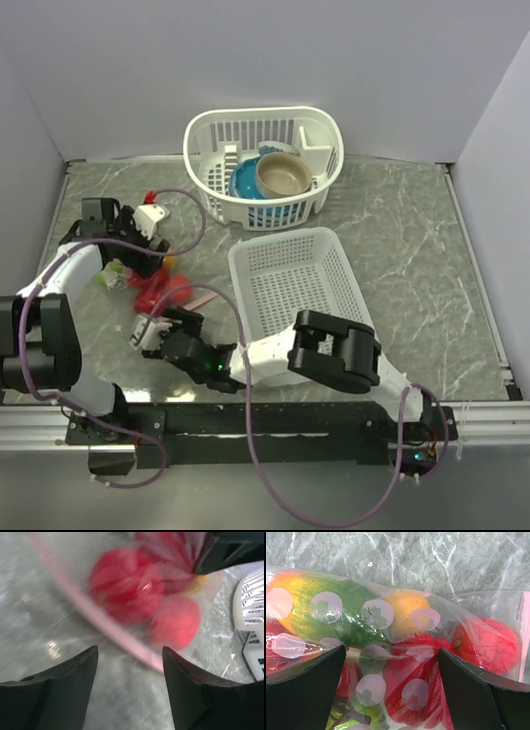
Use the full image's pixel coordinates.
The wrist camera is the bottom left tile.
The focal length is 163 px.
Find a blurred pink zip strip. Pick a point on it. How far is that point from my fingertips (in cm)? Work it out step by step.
Where the fingertips would meet: pixel (129, 650), depth: about 14.9 cm
Blurred pink zip strip: pixel (103, 621), depth: about 18.5 cm
Ahead = object depth - fingertip depth = 18.5 - 14.9 = 3.6 cm
Right of the fingertips: about -3.1 cm
Down from the fingertips: about -2.9 cm
Distance = sqrt(ahead^2 + right^2 + down^2) = sqrt(3.6^2 + (-3.1)^2 + (-2.9)^2) = 5.6 cm
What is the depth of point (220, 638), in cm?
32.2
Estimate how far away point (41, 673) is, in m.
0.084
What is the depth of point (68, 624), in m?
0.162
